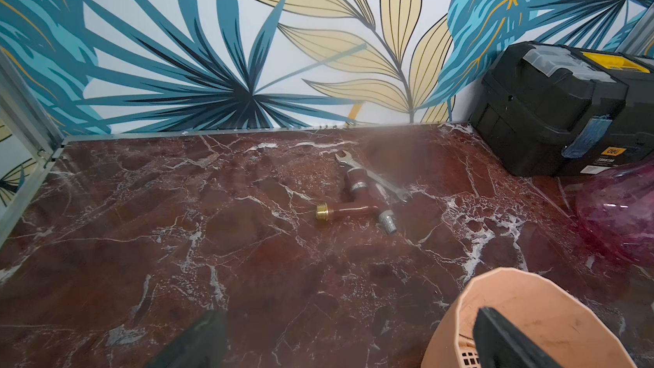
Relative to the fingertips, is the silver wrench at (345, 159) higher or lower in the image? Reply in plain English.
In the image, the silver wrench at (345, 159) appears higher than the fingertips.
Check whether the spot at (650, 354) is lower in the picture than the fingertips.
Yes.
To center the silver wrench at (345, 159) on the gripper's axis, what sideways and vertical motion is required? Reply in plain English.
It's 6mm to the left and 105mm down.
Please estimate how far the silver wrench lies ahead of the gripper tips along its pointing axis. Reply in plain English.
359mm in the pointing direction.
